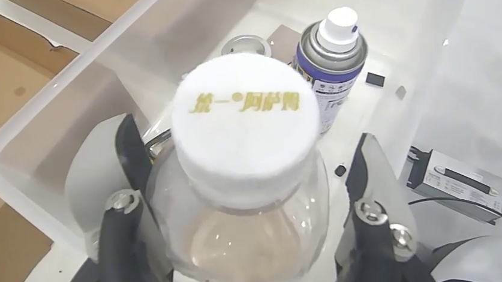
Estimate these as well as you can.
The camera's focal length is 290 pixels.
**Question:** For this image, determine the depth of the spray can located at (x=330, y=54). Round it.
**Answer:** 17 cm

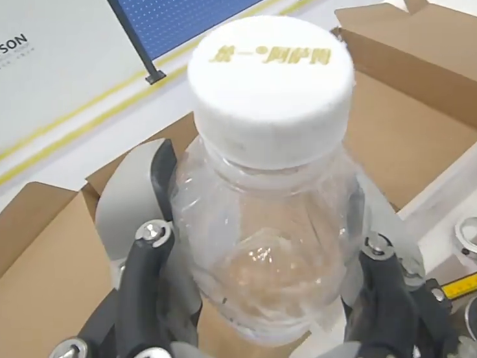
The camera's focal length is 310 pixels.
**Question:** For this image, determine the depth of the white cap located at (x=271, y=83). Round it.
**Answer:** 7 cm

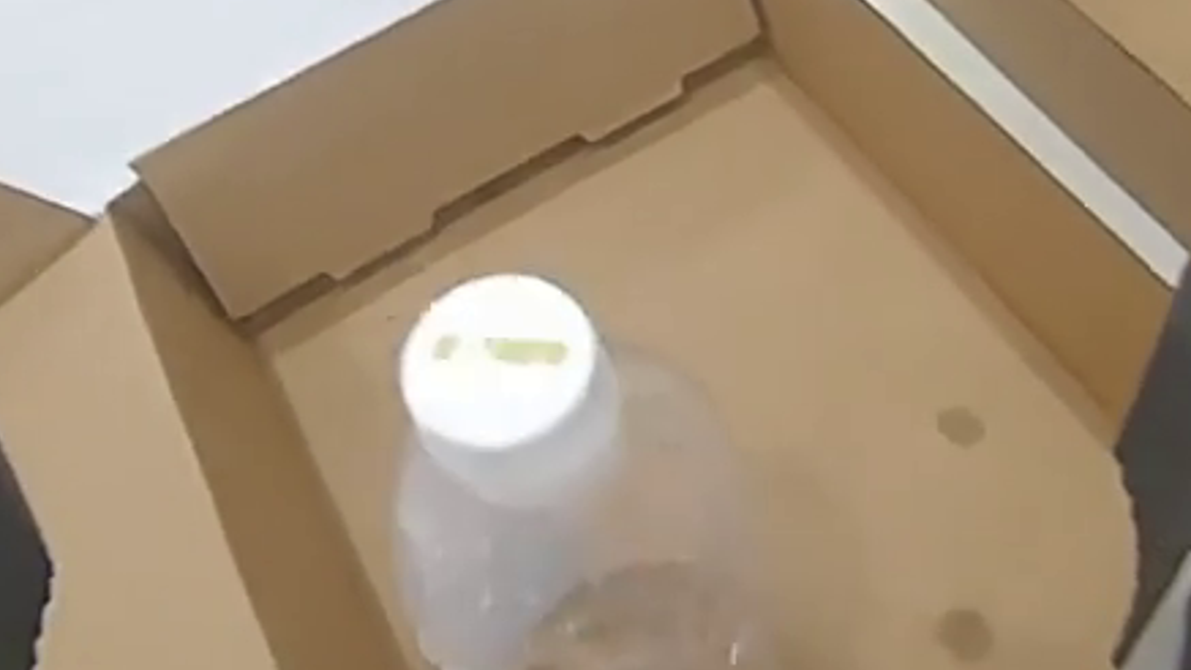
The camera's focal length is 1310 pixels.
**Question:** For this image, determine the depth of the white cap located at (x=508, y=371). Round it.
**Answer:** 19 cm

